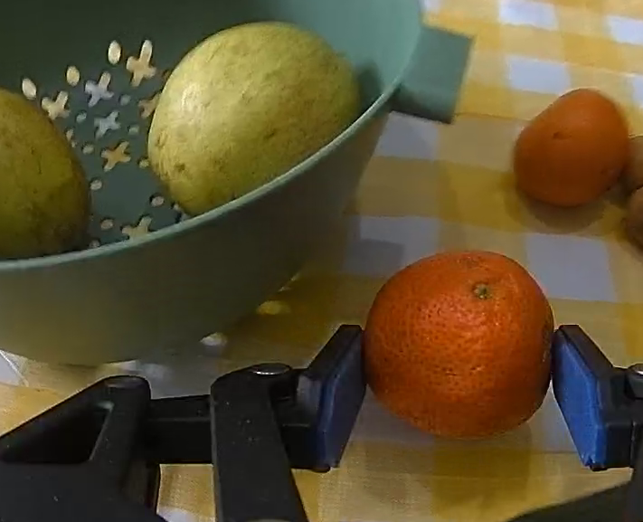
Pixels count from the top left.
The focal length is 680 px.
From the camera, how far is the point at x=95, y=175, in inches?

9.6 in

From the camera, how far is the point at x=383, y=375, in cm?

14.5 cm

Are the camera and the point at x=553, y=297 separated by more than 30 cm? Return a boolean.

false

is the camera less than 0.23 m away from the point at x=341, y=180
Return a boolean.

true

